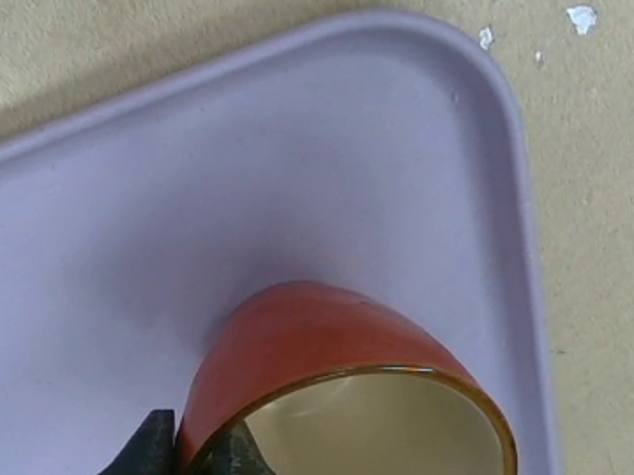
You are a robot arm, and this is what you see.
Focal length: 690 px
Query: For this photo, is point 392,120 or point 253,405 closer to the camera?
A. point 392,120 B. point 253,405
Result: B
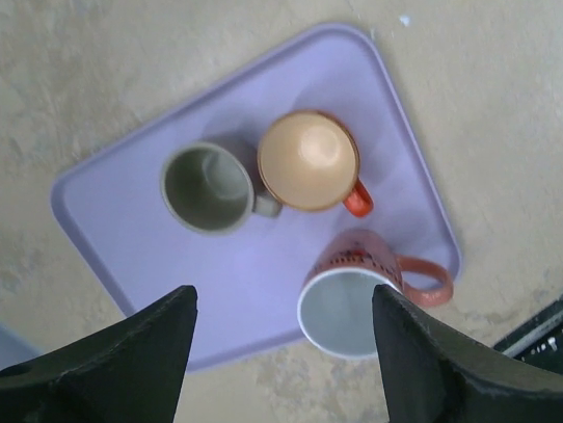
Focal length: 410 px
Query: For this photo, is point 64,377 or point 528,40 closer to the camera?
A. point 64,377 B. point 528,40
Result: A
